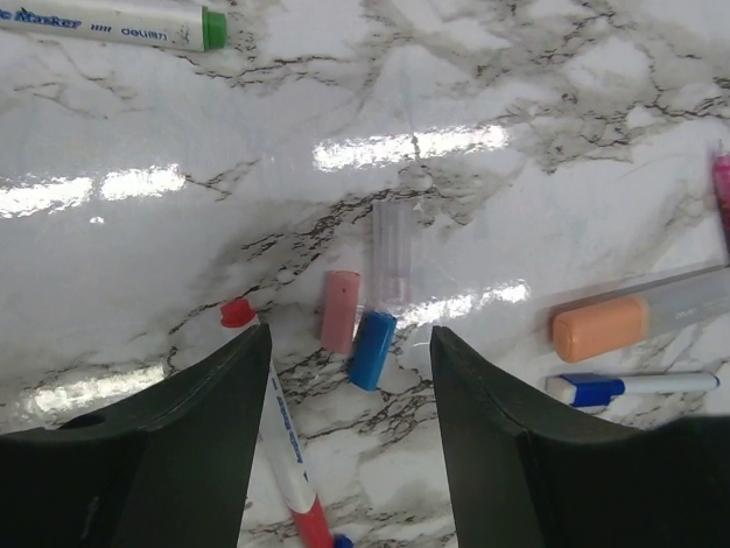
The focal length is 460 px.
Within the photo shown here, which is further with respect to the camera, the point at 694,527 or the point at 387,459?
the point at 387,459

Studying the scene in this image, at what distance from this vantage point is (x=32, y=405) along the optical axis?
0.158m

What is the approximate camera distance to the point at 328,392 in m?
0.190

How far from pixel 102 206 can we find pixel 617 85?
0.691 ft

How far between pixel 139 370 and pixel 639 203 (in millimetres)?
229

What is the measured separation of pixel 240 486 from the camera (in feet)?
0.362

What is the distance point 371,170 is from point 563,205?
0.299 feet

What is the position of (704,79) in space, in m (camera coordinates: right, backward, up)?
(0.158, -0.209, 0.090)

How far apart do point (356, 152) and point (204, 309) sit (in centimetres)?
8.1

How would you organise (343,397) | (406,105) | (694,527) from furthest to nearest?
(343,397)
(406,105)
(694,527)

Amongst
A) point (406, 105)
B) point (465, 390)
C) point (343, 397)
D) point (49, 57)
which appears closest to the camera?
point (465, 390)

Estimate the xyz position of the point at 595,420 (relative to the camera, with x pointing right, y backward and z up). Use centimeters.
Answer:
(3.7, -7.3, -2.4)

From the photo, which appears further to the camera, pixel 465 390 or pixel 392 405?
pixel 392 405

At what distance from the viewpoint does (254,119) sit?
0.519 ft

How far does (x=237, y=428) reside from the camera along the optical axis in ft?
0.353

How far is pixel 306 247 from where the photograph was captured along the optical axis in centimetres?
17.3

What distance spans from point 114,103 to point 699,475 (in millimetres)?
168

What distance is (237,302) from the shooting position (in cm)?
16.7

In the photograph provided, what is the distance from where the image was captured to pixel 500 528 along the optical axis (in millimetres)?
71

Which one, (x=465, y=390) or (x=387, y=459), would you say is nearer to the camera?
(x=465, y=390)

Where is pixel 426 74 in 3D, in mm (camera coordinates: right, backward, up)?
(23, -172, 75)

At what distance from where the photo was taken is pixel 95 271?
155 mm
